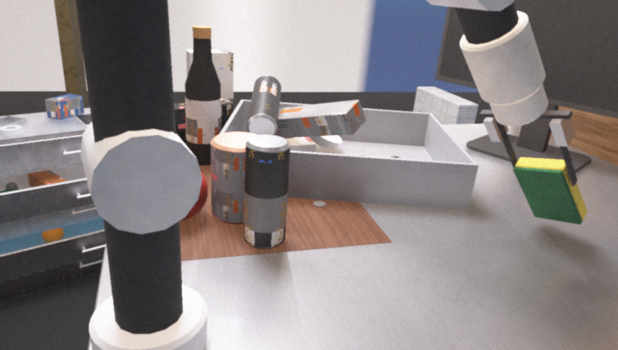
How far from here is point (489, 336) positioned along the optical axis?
0.453 m

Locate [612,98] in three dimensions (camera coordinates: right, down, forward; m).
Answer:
(0.568, -0.144, 0.859)

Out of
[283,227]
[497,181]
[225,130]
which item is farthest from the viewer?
[497,181]

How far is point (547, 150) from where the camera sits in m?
1.002

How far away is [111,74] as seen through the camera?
292 millimetres

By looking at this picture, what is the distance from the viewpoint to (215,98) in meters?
0.773

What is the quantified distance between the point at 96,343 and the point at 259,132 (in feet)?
1.612

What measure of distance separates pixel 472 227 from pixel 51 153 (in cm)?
156.5

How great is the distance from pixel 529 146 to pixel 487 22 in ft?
1.998

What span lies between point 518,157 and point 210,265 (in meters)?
0.700

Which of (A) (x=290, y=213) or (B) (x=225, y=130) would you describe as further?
(B) (x=225, y=130)

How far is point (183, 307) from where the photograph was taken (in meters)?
0.408

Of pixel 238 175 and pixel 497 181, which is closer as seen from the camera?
pixel 238 175

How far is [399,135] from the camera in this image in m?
0.979

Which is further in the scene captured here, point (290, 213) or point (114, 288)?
point (290, 213)

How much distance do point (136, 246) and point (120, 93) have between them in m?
0.115

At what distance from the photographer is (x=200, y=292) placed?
1.587 ft

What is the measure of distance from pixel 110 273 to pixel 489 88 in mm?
432

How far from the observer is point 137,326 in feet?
1.217

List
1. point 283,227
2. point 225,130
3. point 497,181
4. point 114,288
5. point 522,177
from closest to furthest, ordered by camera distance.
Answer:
point 114,288 → point 283,227 → point 522,177 → point 225,130 → point 497,181

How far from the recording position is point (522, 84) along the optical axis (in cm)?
50.4

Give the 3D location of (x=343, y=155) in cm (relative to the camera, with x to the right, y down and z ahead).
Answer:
(5.2, -2.9, 68.5)

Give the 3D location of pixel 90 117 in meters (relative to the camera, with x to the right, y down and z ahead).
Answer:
(-0.888, -0.235, 1.862)
